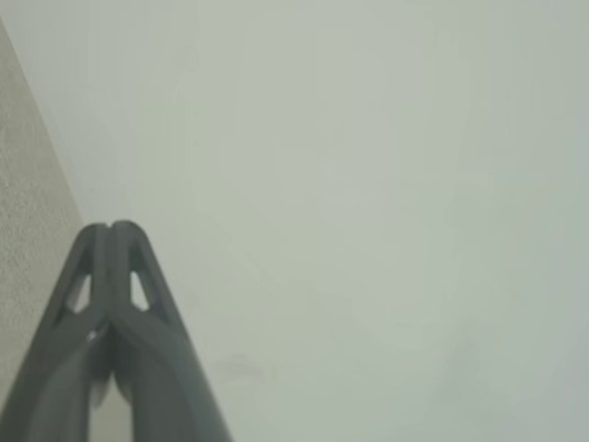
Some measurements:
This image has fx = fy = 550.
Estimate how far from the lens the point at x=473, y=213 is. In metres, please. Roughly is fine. The point at x=473, y=213 sits about 0.83m away.
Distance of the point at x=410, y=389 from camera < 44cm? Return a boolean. False
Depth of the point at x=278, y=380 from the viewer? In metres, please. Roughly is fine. Estimated at 1.00m.
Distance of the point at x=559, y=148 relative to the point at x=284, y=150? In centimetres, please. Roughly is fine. That's roughly 34cm.
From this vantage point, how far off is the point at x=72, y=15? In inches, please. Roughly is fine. I'd estimate 22in.
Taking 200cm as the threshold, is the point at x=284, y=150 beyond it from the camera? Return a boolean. False
